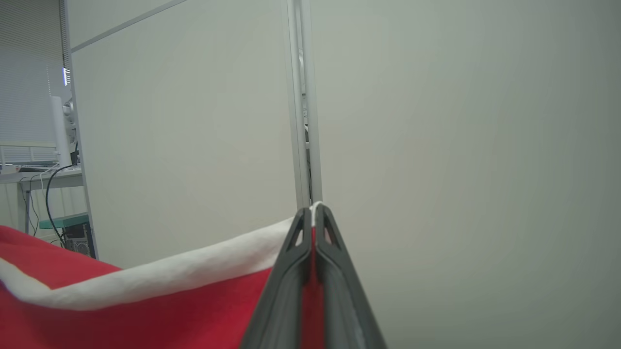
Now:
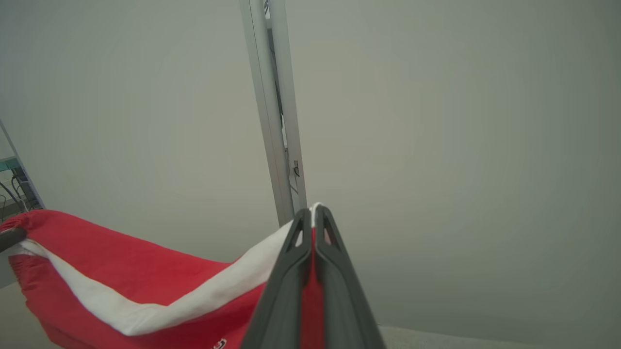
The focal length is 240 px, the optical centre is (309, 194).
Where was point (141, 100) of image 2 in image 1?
[192, 180]
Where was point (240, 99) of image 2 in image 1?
[268, 184]
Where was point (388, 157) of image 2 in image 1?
[370, 228]
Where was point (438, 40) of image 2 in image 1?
[395, 159]
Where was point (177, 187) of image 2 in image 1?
[206, 246]
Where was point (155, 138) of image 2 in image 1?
[196, 207]
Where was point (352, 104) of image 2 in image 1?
[345, 192]
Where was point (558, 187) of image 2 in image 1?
[484, 251]
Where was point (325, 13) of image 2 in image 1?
[328, 139]
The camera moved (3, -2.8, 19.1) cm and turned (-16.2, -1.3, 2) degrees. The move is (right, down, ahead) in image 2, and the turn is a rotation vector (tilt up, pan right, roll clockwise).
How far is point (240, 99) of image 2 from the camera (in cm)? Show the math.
Same point in image 1: (268, 184)
Lens distortion: small
Without the rotation = (268, 184) rotated by (16.2, 1.3, -2) degrees = (270, 115)
Parallax in x = 270 − 240 = 30 px
Pixels from centre = 270 − 309 = -39 px
Depth = (focal length × move right − pixels from centre × move ahead) / parallax = (240 × 3 − (-39) × 19.1) / 30 = (720 − (-744.9)) / 30 = 1464.9 / 30 = 48.8 cm
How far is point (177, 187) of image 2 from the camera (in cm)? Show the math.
Same point in image 1: (206, 246)
Lens distortion: small
Without the rotation = (206, 246) rotated by (16.2, 1.3, -2) degrees = (215, 181)
Parallax in x = 215 − 177 = 38 px
Pixels from centre = 215 − 309 = -94 px
Depth = (focal length × move right − pixels from centre × move ahead) / parallax = (240 × 3 − (-94) × 19.1) / 38 = (720 − (-1795.4)) / 38 = 2515.4 / 38 = 66.2 cm
